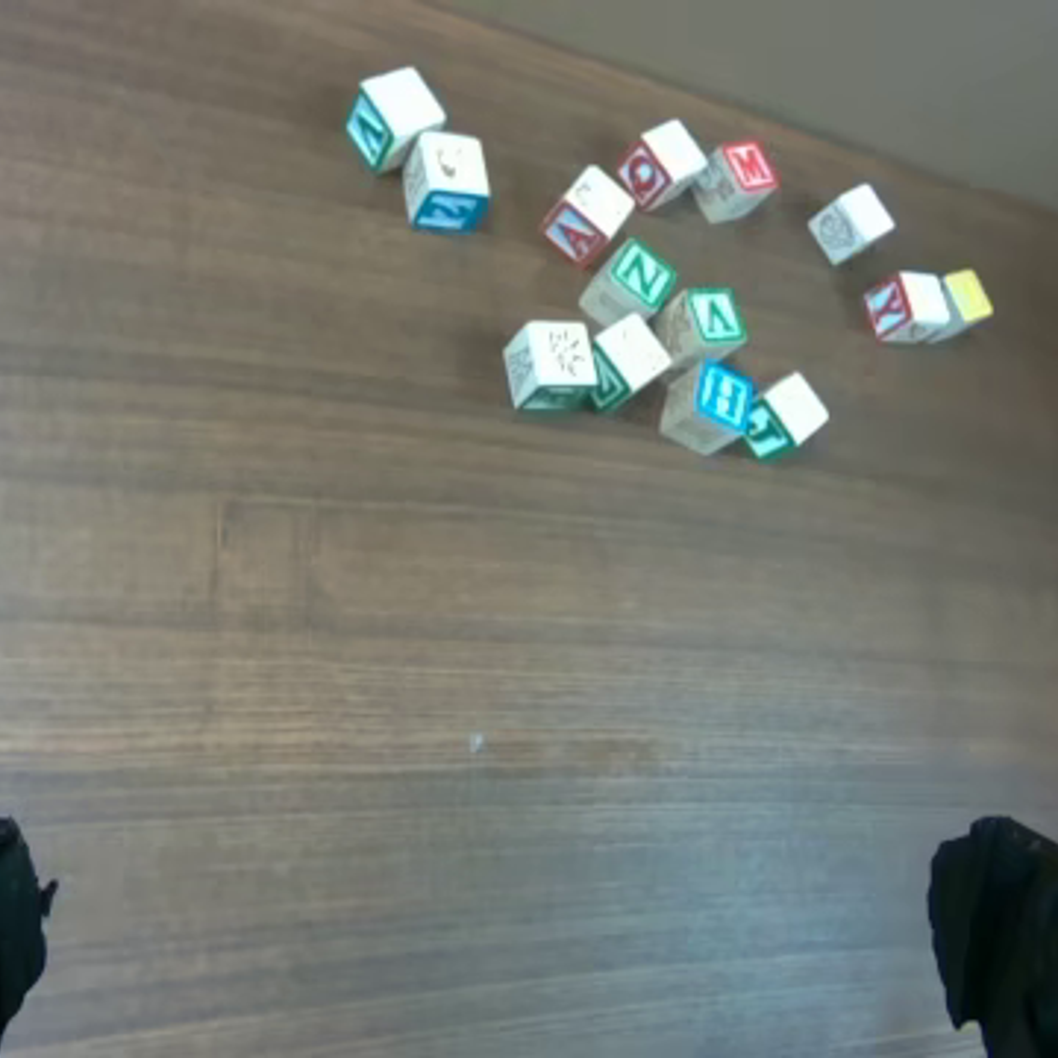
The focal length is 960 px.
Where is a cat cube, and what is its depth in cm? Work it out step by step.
Position in the image: (445, 177)
Endpoints: (446, 133), (446, 230)
Size in pixels = 230 - 133 = 97 px
Actual size ~ 4.2 cm
Depth = focal length * actual size / size in pixels = 960 * 4.2 / 97 = 41.6 cm
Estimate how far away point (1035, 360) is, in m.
0.620
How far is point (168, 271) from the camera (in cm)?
38.5
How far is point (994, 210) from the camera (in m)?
0.653
